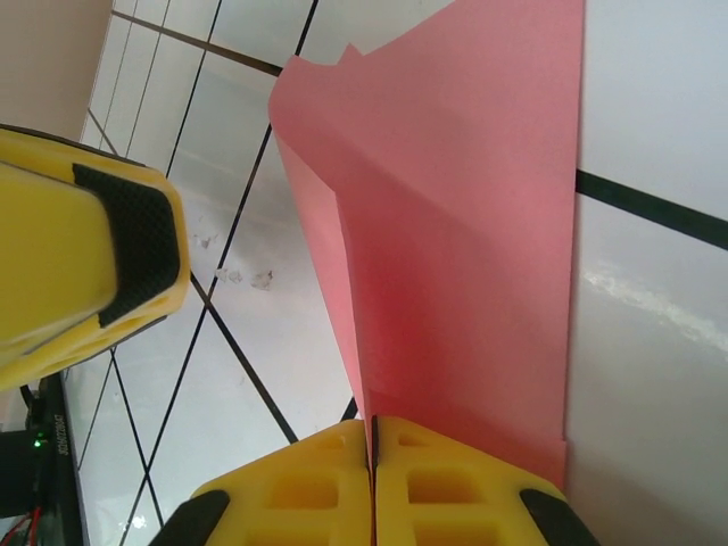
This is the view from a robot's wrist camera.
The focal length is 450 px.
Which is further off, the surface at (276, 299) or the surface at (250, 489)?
The surface at (276, 299)
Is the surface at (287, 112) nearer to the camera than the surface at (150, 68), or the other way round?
The surface at (287, 112)
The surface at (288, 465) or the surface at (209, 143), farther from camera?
The surface at (209, 143)
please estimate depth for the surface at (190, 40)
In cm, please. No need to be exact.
Approx. 26 centimeters
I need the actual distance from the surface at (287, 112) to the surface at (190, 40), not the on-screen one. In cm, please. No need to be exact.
Approx. 15 centimeters
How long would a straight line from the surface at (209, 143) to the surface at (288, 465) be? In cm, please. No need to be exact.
Approx. 19 centimeters
